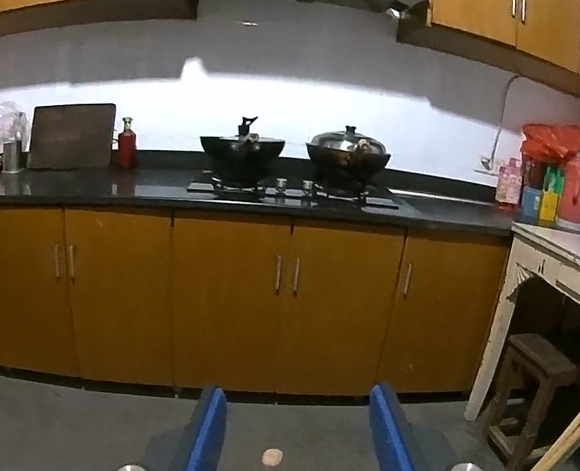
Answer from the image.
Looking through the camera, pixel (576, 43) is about 55.4 inches away.
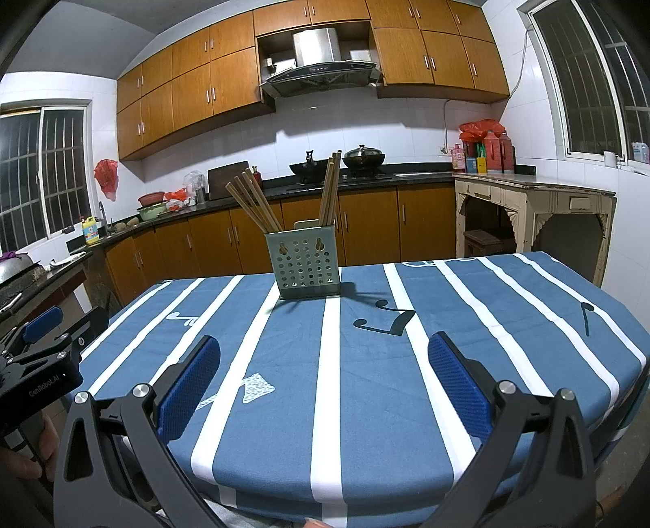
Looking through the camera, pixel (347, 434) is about 8.3 inches away.
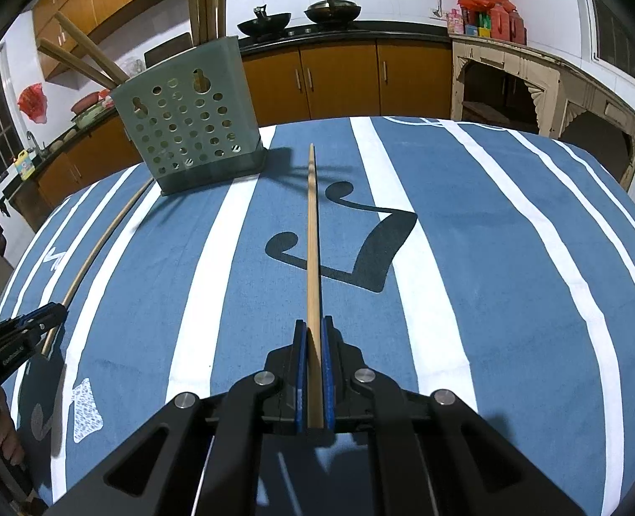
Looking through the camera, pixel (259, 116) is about 48.1 inches away.
